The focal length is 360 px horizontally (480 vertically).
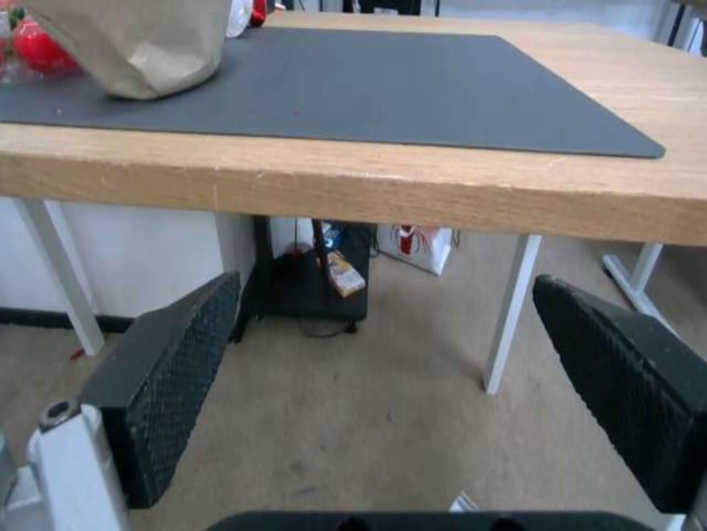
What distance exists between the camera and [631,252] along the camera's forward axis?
5.186ft

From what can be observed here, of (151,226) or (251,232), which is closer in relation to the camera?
(151,226)

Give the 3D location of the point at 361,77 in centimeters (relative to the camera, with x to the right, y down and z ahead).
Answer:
(0.6, -13.2, 32.7)

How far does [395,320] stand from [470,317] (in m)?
0.268

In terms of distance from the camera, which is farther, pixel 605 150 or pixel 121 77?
pixel 121 77

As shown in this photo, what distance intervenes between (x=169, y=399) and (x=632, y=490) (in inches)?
43.57

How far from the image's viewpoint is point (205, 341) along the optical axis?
0.288ft

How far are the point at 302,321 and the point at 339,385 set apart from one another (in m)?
0.250

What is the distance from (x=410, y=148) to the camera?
0.672ft

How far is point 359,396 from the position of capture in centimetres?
101.7

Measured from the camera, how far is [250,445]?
2.968 feet

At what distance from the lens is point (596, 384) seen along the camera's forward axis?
0.093 metres

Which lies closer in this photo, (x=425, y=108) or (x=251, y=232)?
(x=425, y=108)

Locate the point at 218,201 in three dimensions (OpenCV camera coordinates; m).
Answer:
(-0.075, -0.027, 0.194)

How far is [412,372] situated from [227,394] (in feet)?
1.773

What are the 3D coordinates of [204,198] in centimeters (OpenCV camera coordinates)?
(-8.2, -2.8, 19.4)

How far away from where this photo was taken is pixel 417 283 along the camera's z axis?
1390mm

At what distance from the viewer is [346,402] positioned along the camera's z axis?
100.4 centimetres

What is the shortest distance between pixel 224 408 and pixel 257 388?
0.095m

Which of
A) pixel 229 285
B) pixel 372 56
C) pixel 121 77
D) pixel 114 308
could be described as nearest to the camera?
pixel 229 285

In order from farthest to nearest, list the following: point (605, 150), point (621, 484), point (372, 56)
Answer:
point (621, 484) > point (372, 56) > point (605, 150)

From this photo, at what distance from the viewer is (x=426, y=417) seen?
979mm

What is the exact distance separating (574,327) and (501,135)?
141 millimetres
